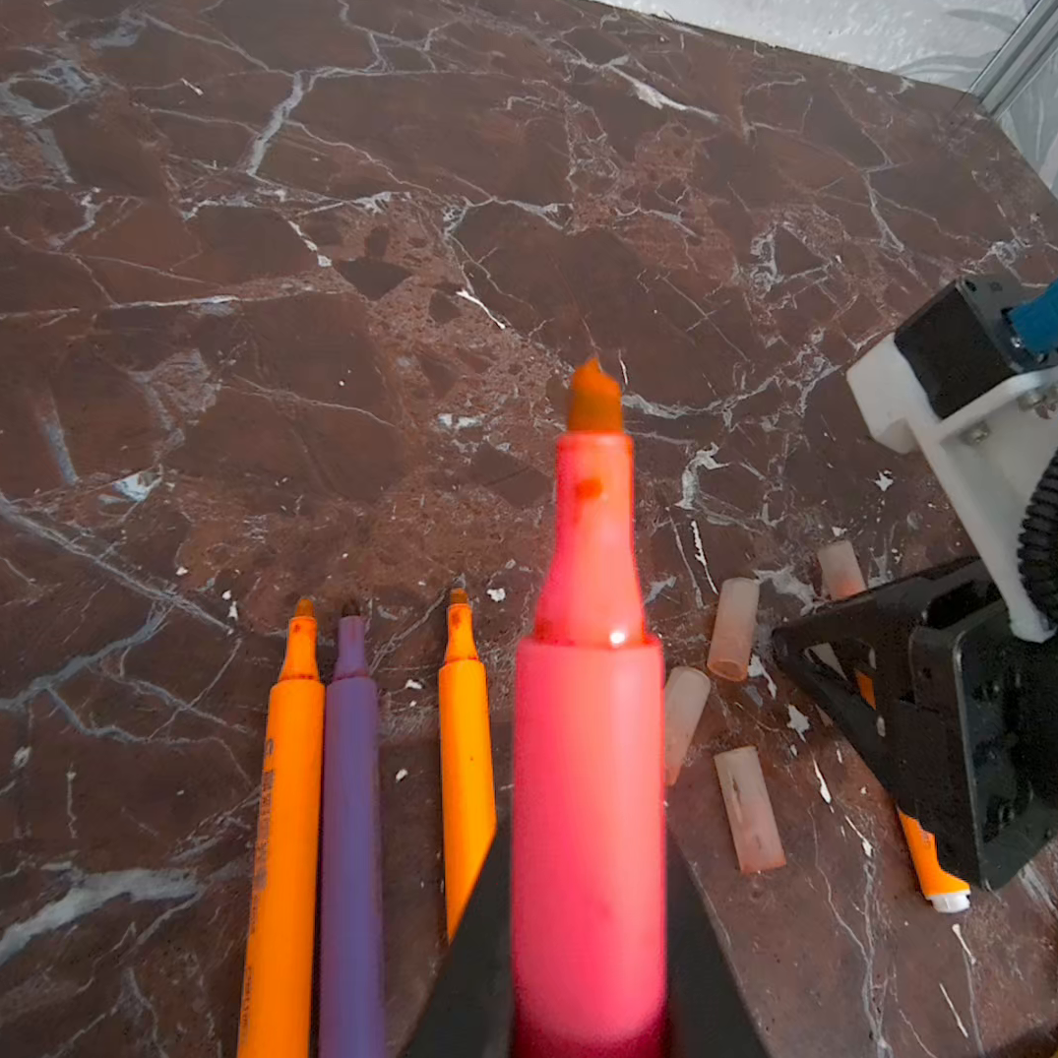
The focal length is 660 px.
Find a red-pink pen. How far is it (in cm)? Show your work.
Pixel: (589, 665)
Endpoints: (515, 716), (662, 716)
Size in pixels = 662 - 515 = 147 px
Actual size ≈ 1.4 cm
Depth = focal length × actual size / size in pixels = 660 × 1.4 / 147 = 6.3 cm
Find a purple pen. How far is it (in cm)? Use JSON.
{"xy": [352, 821], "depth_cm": 18.1}
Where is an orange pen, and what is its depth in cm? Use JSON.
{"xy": [274, 1010], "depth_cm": 8.2}
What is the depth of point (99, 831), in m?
0.173
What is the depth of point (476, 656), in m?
0.220
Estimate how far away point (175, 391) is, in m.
0.239
